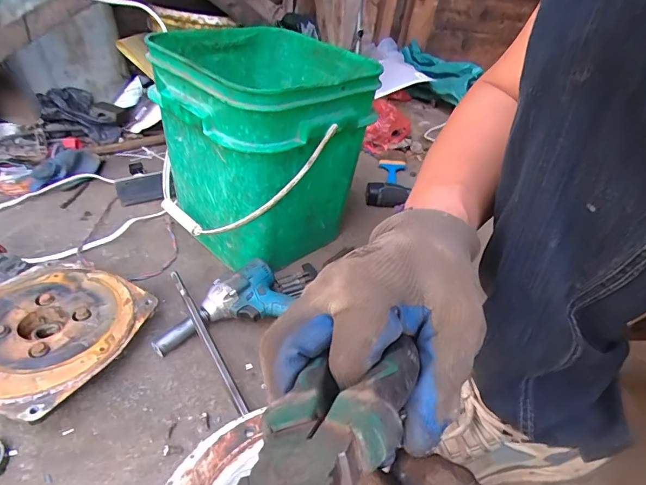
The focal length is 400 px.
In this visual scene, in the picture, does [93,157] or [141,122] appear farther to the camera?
[141,122]

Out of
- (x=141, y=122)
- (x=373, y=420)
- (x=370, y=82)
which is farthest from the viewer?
(x=141, y=122)

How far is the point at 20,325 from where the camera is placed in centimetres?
53.7

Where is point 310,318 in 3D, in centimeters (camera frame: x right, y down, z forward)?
(-0.6, 3.7, 19.4)

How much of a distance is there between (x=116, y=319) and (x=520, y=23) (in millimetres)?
1697

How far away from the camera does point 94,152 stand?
1.04 meters

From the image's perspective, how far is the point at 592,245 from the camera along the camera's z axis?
22.3 cm

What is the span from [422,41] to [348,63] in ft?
3.04

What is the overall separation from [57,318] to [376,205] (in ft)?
2.16

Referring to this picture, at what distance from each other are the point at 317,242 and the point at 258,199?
222 mm

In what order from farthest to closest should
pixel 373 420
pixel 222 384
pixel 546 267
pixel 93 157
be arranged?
pixel 93 157
pixel 222 384
pixel 546 267
pixel 373 420

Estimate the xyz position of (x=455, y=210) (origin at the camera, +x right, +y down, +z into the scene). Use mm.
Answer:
(84, -20, 253)

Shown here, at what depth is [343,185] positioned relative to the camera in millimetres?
750

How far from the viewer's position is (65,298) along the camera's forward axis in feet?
1.88

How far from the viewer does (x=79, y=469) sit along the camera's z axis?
1.459 ft

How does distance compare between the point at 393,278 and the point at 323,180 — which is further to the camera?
the point at 323,180

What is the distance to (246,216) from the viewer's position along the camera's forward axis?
0.62 m

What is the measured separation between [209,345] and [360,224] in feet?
1.47

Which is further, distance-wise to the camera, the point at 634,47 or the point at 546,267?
the point at 546,267

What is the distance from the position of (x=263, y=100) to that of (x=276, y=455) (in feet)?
1.52

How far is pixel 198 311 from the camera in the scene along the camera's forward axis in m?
0.58

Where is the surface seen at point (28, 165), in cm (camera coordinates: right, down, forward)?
(-68.6, -17.9, 93.6)

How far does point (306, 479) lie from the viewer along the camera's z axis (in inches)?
4.33
